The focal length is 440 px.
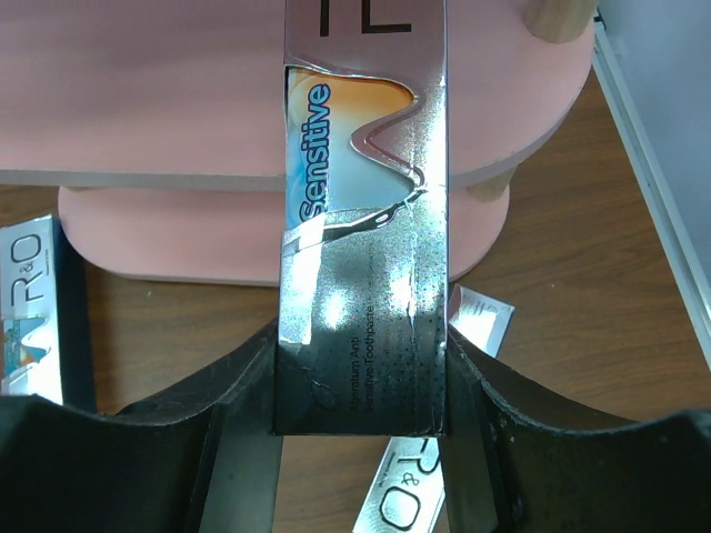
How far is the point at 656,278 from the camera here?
363mm

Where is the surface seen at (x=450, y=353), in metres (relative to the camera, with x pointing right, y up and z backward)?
(0.022, -0.020, -0.110)

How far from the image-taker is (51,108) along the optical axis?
21.0 cm

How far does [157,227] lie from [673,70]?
490mm

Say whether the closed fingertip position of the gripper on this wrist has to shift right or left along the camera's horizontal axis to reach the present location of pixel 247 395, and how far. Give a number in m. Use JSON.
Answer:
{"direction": "left", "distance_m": 0.022}

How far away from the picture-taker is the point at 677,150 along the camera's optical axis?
0.407 meters

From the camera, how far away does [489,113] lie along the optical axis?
0.636ft

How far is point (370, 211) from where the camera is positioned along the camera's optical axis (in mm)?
120

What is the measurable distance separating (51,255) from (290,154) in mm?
331

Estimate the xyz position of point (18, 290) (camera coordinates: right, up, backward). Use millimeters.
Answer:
(-278, -14, -347)

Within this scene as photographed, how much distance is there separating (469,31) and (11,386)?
390mm

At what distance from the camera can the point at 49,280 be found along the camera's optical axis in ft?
1.143

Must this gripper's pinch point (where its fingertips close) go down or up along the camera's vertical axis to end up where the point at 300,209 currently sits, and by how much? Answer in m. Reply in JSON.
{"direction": "up", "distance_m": 0.036}

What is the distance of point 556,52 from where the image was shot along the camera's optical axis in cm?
20.2

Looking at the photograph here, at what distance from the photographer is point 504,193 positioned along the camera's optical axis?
364mm

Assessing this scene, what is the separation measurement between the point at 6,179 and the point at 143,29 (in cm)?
10.1

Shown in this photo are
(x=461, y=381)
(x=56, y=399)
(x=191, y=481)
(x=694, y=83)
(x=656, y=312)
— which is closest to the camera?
(x=191, y=481)

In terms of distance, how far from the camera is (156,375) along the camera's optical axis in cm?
36.0

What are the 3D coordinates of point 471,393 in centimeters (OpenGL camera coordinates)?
(2.1, -2.3, -8.4)

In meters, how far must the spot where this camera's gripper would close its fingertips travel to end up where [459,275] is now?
0.215

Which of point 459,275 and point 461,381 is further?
point 459,275

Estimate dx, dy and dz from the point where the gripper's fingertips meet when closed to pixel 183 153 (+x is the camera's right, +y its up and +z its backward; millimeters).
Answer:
(-80, 72, -47)

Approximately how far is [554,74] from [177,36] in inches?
7.32

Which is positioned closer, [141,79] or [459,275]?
[141,79]

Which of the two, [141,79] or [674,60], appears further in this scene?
[674,60]

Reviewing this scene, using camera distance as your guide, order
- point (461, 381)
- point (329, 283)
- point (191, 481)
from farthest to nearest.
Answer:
point (329, 283)
point (461, 381)
point (191, 481)

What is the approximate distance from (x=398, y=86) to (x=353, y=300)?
0.204 ft
